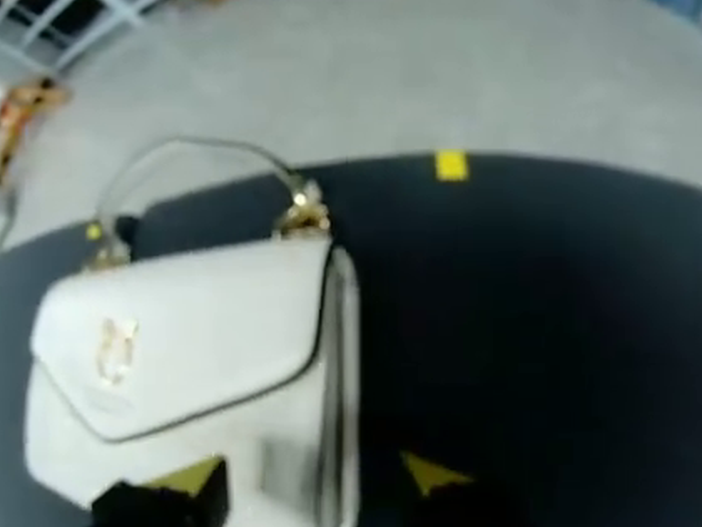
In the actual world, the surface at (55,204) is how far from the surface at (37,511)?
Approximately 79.7 inches
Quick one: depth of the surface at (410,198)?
Approximately 7.0 inches
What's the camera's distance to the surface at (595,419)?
Approximately 4.9 inches
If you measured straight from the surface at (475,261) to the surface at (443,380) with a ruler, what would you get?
Approximately 2.2 inches
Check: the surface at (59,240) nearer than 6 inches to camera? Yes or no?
No
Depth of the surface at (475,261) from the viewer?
Approximately 6.3 inches
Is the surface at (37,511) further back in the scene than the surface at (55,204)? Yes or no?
No
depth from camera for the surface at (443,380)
Approximately 5.9 inches
